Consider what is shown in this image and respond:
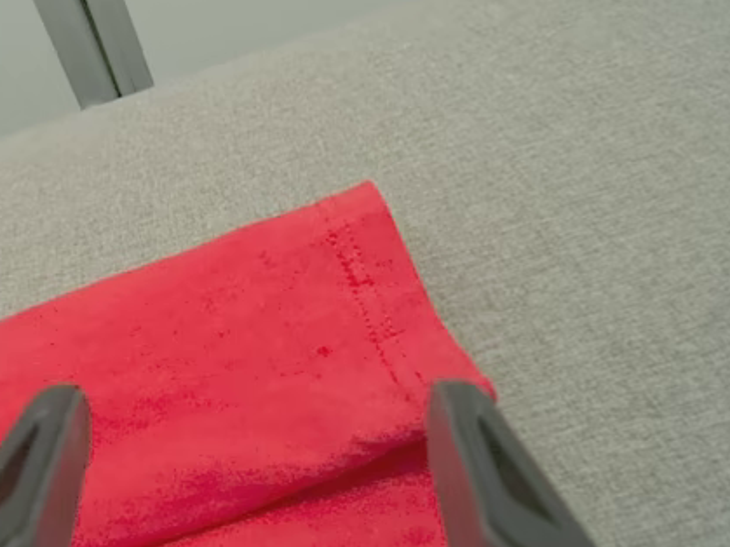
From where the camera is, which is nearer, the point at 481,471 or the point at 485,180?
the point at 481,471

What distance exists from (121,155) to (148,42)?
42.4 centimetres

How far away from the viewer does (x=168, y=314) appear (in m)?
0.234

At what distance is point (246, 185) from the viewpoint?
0.321 m

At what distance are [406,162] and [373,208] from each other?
76 millimetres

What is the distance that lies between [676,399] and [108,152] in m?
0.258

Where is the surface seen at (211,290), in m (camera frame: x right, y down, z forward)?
(-0.043, 0.005, 0.238)

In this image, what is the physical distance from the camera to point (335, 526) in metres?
0.185

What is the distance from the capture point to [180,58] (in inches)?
30.16

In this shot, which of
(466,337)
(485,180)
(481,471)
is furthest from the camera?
(485,180)

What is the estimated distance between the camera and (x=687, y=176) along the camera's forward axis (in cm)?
28.2

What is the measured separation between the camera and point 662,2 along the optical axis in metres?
0.389

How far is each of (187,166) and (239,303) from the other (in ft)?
0.428

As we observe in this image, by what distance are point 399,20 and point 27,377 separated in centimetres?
28.7

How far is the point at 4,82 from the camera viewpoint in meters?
0.741

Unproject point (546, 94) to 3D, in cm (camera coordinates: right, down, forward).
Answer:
(6.5, -6.5, 33.6)

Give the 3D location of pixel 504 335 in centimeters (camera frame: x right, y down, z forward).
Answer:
(3.7, 1.7, 23.8)

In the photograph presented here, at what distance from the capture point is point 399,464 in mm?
197

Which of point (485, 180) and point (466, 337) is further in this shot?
point (485, 180)

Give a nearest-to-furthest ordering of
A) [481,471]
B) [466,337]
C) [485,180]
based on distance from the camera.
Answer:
[481,471]
[466,337]
[485,180]

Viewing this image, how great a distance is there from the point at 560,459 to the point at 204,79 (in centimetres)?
29.3

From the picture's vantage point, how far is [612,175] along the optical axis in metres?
0.288
